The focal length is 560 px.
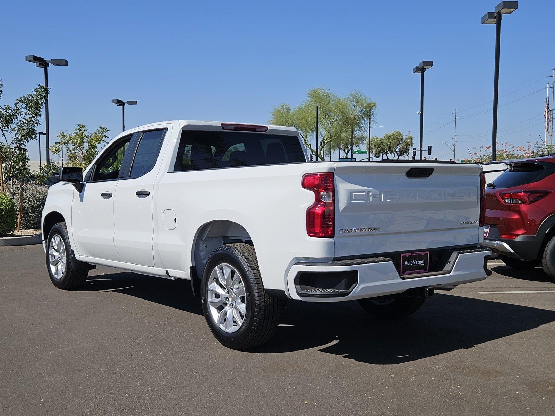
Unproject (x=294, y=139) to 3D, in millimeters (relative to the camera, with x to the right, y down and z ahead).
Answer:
(209, -833, 6852)

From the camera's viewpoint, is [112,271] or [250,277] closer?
[250,277]

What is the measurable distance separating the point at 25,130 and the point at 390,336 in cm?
1369

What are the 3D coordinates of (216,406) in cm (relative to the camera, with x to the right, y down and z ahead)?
(-40, 130, 370)

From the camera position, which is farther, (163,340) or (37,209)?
(37,209)

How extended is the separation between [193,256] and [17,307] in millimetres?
2703

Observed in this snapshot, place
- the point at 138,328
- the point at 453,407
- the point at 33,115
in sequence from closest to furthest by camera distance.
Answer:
the point at 453,407, the point at 138,328, the point at 33,115

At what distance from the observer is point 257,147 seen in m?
6.52

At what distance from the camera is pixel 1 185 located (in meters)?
16.4

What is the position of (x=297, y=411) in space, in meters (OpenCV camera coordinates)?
(0.13, 1.31, 3.61)

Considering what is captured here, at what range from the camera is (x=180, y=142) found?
601cm

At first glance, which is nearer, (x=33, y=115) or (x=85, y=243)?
(x=85, y=243)

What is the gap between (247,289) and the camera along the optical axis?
4.67m

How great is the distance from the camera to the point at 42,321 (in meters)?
5.96

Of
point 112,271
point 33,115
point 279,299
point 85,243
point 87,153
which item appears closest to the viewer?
point 279,299

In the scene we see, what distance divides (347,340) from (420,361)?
0.83 m

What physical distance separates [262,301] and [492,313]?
3.07m

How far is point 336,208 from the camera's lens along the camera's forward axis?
13.6 feet

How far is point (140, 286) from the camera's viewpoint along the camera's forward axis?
26.7ft

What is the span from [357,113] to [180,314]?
57513 mm

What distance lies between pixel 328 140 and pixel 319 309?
5608cm

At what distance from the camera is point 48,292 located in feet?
25.0

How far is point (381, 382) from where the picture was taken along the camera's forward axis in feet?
13.5
